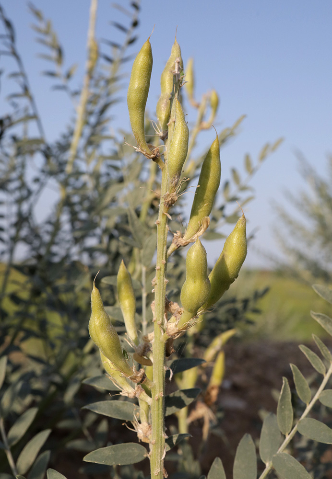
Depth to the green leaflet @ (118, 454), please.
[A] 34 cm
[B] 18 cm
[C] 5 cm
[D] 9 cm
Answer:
[B] 18 cm
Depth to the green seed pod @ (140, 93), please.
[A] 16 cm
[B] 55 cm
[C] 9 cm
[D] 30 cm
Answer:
[A] 16 cm
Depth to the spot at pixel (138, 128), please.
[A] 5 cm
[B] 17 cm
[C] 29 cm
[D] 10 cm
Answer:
[B] 17 cm
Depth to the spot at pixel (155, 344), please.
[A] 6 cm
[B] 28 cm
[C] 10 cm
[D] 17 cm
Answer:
[D] 17 cm
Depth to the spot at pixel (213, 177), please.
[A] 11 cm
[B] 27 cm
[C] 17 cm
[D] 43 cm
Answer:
[C] 17 cm
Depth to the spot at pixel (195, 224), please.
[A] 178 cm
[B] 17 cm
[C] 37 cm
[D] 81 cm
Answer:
[B] 17 cm
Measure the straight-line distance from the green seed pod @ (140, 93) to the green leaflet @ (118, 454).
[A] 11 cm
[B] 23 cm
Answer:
[A] 11 cm
